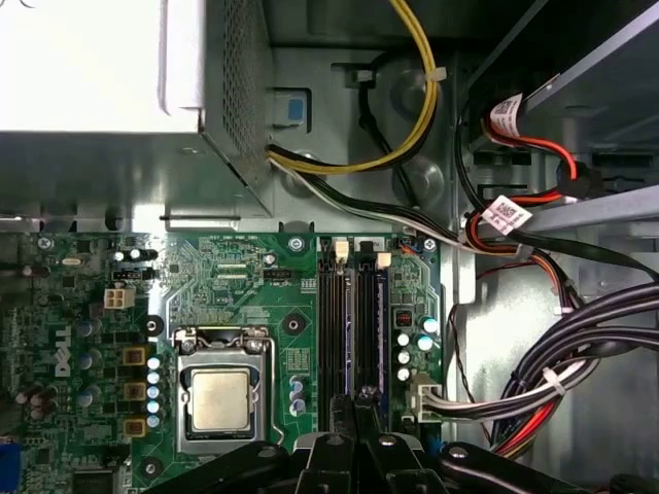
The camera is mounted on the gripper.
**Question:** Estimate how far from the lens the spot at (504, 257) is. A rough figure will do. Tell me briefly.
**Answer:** In camera coordinates, the spot at (504, 257) has a depth of 24 centimeters.

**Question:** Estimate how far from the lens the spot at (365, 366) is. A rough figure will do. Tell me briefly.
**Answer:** In camera coordinates, the spot at (365, 366) has a depth of 21 centimeters.

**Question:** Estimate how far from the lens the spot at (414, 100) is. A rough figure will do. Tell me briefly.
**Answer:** In camera coordinates, the spot at (414, 100) has a depth of 24 centimeters.

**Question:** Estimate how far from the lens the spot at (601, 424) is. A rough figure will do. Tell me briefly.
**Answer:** In camera coordinates, the spot at (601, 424) has a depth of 25 centimeters.

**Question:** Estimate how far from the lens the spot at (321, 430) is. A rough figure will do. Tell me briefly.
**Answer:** In camera coordinates, the spot at (321, 430) has a depth of 21 centimeters.

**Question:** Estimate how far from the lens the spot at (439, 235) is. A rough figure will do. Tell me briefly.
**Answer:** In camera coordinates, the spot at (439, 235) has a depth of 22 centimeters.

